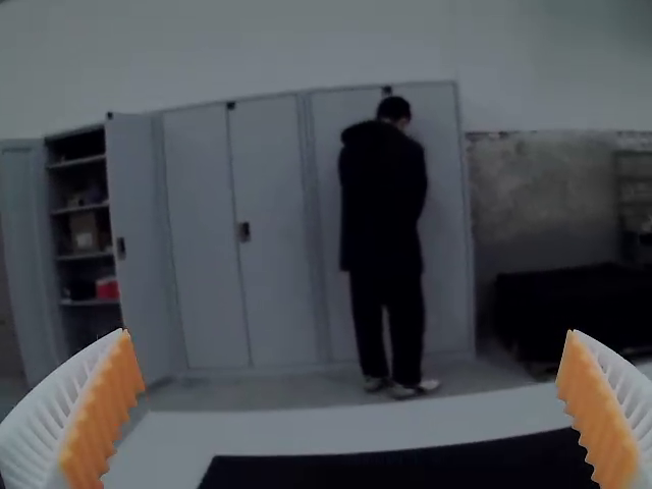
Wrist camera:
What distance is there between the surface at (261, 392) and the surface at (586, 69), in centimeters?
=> It comes to 343.7 cm.
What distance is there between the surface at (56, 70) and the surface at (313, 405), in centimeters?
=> It comes to 328.4 cm.
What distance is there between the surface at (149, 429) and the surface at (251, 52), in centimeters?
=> It comes to 326.3 cm.
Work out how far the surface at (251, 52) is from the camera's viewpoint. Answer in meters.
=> That's 3.732 m.
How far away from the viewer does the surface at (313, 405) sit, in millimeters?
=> About 3129 mm from the camera.
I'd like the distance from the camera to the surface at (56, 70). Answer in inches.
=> The surface at (56, 70) sits about 146.3 in away.
